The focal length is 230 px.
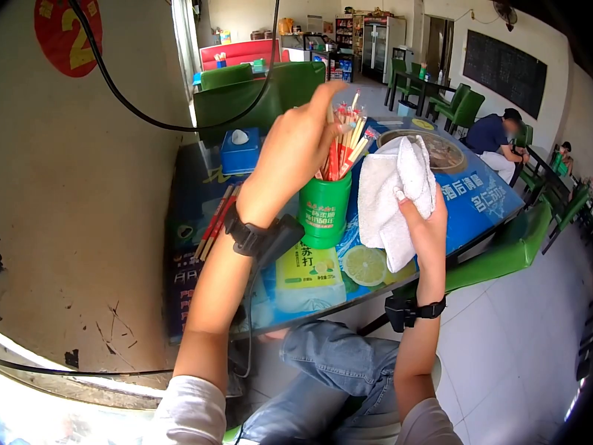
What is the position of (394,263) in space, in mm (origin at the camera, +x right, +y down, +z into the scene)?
(142, 57, 305)

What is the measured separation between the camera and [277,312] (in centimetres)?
35.0

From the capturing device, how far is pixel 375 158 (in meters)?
0.327

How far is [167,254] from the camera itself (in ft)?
1.376

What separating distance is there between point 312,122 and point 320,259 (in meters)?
0.276

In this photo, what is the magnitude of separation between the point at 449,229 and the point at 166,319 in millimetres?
651

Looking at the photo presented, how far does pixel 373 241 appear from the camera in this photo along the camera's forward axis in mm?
328

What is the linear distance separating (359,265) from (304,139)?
28.5 cm

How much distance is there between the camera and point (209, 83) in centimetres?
136.9

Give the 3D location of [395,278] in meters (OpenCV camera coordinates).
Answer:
(0.187, 0.104, 0.392)

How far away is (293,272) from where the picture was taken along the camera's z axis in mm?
406

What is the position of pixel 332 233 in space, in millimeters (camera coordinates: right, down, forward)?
(66, 21, 421)

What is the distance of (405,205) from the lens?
284 millimetres

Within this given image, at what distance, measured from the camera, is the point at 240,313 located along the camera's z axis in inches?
13.61

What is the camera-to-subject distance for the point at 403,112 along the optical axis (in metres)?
3.036
